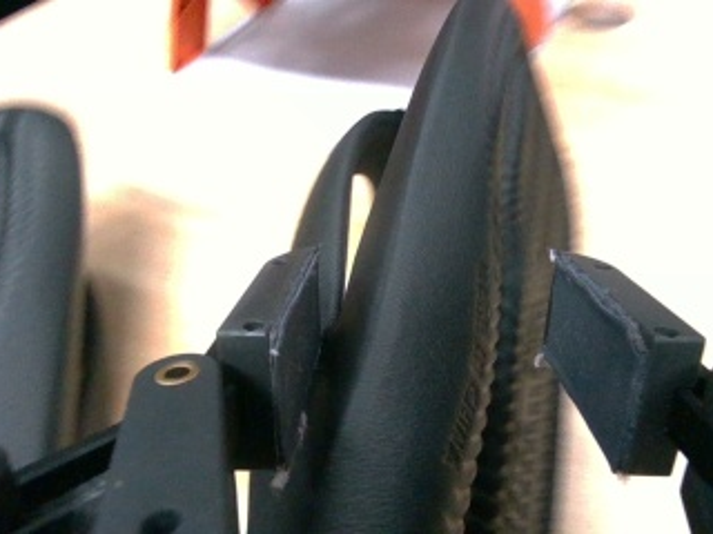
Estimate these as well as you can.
Operator: How far back from the lens is the spot at (290, 85) in cm?
Robot: Looks like 33.2 centimeters.
Operator: depth of the spot at (3, 461)
Give it in cm.
Robot: Its depth is about 5.6 centimeters.
Operator: Which is closest to the camera between the spot at (270, 76) and the spot at (199, 254)?
Robot: The spot at (199, 254) is closer to the camera.
Operator: How far does the spot at (669, 463) sit from the spot at (3, 461) in cm?
Robot: Roughly 8.9 centimeters in a straight line.
